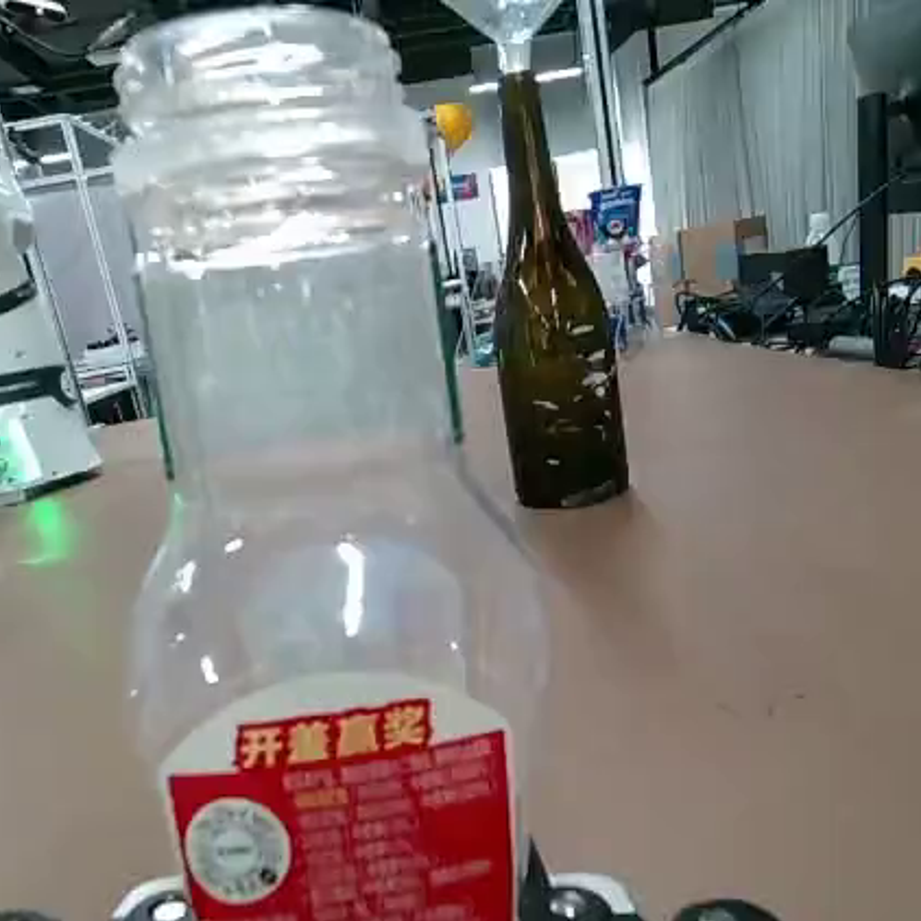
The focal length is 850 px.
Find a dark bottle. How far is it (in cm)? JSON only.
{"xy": [559, 352], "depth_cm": 58.0}
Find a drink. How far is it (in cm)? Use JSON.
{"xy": [321, 566], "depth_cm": 10.3}
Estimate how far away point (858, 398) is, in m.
0.784
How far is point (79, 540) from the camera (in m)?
0.779
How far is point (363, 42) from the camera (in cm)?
10.3
